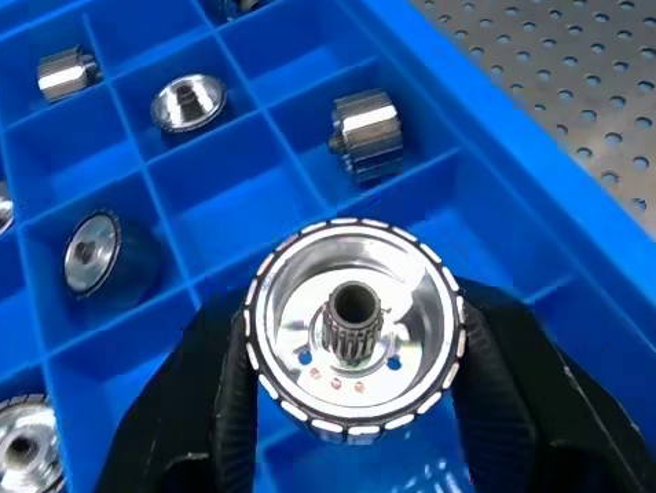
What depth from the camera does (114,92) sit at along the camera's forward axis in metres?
0.216

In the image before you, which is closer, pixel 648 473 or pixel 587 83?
pixel 648 473

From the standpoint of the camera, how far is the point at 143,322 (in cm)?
17.5

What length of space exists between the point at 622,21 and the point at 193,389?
304 mm

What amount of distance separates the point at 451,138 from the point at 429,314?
0.350 feet

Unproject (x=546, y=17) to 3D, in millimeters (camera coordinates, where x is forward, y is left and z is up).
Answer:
(291, -117, 124)

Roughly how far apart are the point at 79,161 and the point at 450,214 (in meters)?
0.163

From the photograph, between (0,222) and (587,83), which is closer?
(0,222)

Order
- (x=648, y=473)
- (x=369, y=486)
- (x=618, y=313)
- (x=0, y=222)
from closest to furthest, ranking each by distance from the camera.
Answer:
1. (x=648, y=473)
2. (x=618, y=313)
3. (x=369, y=486)
4. (x=0, y=222)

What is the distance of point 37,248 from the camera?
19.0 cm

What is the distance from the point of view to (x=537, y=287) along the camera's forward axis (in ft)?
0.576

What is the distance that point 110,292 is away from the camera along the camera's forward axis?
187mm

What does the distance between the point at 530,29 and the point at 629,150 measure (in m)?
0.094

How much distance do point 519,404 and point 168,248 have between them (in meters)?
0.167

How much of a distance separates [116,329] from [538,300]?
128 mm

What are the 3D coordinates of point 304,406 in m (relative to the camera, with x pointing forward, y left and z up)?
(0.086, 0.004, -0.025)

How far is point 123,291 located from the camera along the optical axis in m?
0.190

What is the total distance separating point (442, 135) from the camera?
0.621 feet

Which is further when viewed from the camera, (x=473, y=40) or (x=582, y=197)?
(x=473, y=40)

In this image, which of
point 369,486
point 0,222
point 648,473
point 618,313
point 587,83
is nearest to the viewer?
point 648,473

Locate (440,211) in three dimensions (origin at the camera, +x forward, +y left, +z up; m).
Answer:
(0.208, -0.042, 0.013)

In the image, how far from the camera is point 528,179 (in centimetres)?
15.2

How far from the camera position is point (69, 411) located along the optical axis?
157 mm
